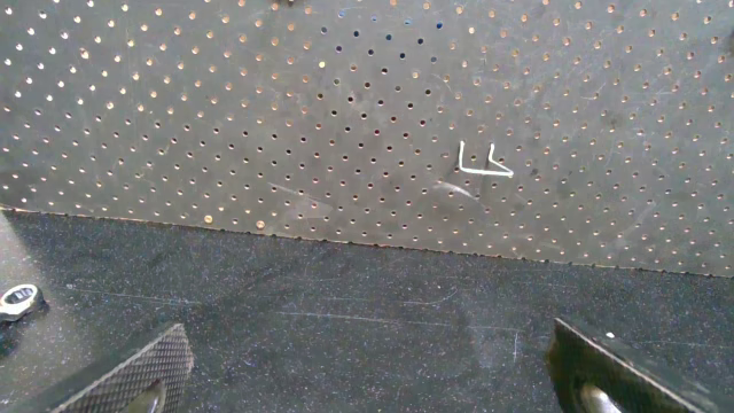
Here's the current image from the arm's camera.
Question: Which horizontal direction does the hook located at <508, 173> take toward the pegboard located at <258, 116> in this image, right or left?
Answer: left

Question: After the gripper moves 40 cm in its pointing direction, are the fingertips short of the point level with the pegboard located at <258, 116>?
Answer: No

